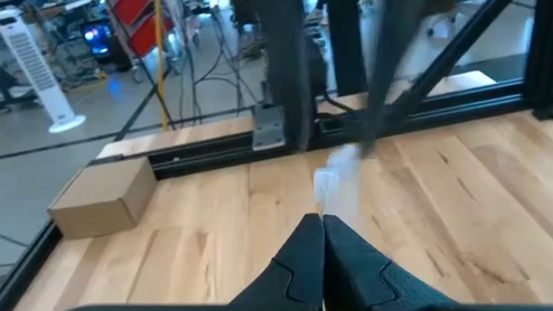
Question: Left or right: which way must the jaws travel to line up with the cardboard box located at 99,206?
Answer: In this image, the cardboard box located at 99,206 sits on the gripper's left.

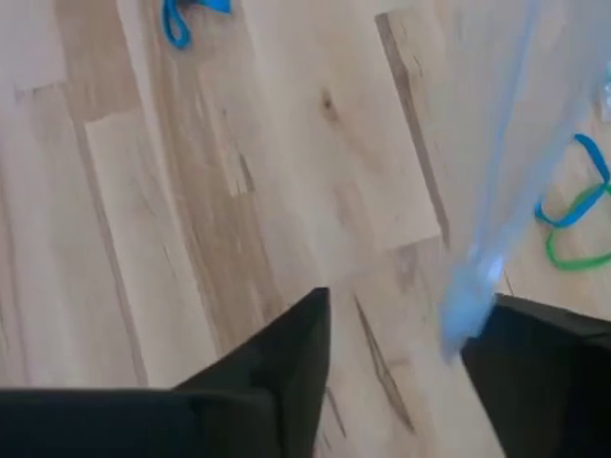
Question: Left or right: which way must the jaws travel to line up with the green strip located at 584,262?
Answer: In this image, the green strip located at 584,262 sits on the gripper's right.

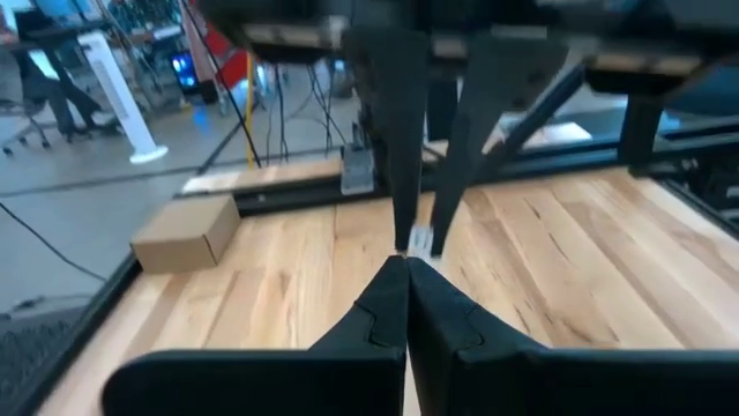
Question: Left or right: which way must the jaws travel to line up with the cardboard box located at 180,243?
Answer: In this image, the cardboard box located at 180,243 sits on the gripper's left.

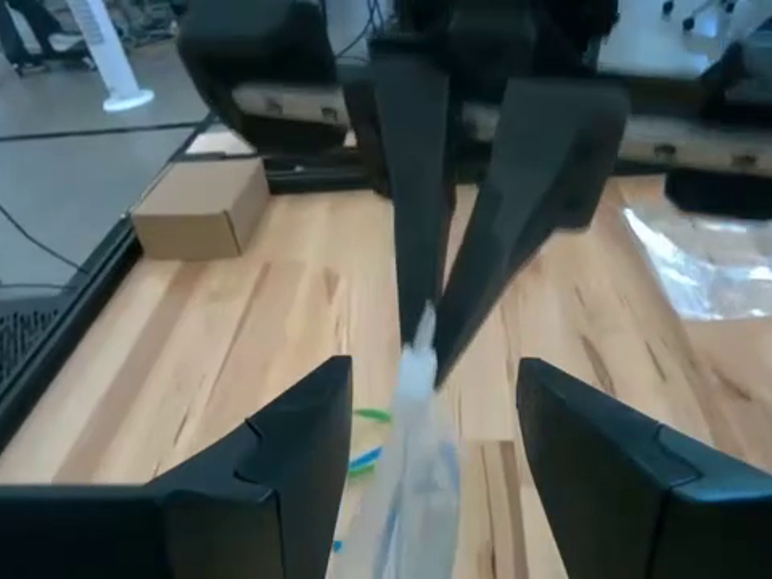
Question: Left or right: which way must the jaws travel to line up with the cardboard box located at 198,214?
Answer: In this image, the cardboard box located at 198,214 sits on the gripper's left.

